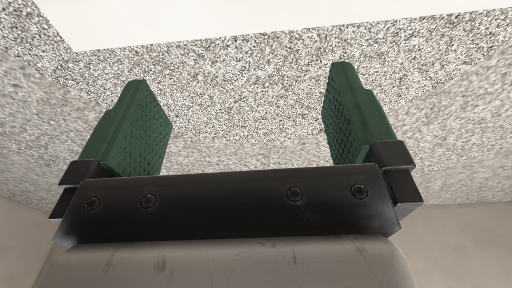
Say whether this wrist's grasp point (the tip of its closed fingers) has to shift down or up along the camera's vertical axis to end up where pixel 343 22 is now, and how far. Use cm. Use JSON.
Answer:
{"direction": "up", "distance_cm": 16.2}

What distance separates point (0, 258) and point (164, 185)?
13.322ft

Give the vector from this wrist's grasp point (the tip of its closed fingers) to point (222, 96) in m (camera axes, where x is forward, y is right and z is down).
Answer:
(1.314, -0.208, -0.281)

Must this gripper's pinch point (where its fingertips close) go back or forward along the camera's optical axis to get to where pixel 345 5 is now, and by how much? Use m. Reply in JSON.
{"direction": "forward", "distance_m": 0.198}

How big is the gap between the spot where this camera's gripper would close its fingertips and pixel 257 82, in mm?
1276

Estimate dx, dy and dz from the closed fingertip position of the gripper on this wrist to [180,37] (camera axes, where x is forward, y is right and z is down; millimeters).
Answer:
(234, -114, -146)

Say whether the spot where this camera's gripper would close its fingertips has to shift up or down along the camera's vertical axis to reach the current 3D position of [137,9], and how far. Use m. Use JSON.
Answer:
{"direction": "up", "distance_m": 0.171}

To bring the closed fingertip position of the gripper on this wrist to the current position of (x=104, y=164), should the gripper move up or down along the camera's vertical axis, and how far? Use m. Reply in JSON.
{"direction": "down", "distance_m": 0.034}

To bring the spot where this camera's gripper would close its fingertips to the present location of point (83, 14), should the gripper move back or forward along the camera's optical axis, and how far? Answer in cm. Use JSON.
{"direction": "forward", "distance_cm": 20.4}

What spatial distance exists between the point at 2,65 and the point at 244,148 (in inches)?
61.05

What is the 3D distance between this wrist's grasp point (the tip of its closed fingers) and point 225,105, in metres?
1.41

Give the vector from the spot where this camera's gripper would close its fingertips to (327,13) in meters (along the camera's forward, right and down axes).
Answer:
(0.206, 0.116, -0.169)

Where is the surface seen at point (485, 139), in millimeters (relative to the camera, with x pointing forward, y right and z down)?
(1839, 1890, -37)

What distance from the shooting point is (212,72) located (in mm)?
1296

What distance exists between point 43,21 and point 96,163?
4.859 ft

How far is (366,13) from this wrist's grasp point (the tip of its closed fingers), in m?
0.32

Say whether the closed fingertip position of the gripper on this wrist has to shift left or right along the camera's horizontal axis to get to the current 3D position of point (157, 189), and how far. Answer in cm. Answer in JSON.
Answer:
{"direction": "left", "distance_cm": 2.2}

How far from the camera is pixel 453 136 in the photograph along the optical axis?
1803 millimetres

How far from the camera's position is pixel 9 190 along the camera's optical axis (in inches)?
99.89

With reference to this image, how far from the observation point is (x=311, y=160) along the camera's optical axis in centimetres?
207.7
